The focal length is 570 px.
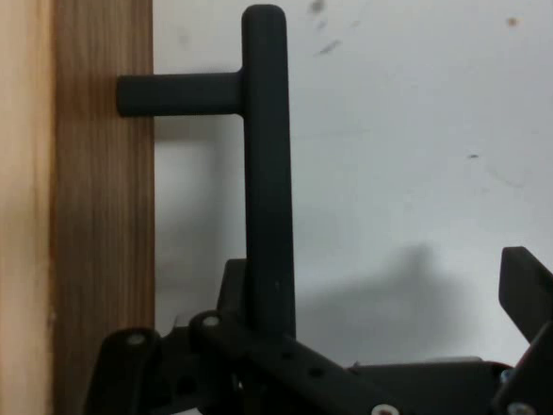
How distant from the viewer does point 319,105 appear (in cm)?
24.2

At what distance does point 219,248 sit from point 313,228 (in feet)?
0.131

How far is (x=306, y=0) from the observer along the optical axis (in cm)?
24.6

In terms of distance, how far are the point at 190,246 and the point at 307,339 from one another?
6.1cm

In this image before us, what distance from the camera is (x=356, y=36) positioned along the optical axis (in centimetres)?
24.5

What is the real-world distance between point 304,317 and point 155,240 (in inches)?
2.72

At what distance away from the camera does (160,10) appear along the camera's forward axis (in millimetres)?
246

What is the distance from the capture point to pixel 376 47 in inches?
9.62

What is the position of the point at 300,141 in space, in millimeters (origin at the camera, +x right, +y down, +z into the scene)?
(10, -28, 241)

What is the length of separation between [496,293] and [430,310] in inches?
1.09

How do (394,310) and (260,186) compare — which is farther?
(394,310)

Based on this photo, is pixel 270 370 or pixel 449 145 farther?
pixel 449 145

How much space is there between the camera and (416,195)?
0.238 metres

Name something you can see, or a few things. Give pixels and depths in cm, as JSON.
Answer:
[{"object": "handle bar", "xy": [267, 163], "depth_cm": 16.6}]

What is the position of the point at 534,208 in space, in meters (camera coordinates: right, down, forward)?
(0.107, 0.001, 0.236)

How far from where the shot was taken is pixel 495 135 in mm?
240

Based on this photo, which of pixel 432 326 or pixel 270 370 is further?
pixel 432 326

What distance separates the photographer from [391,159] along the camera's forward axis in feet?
0.786
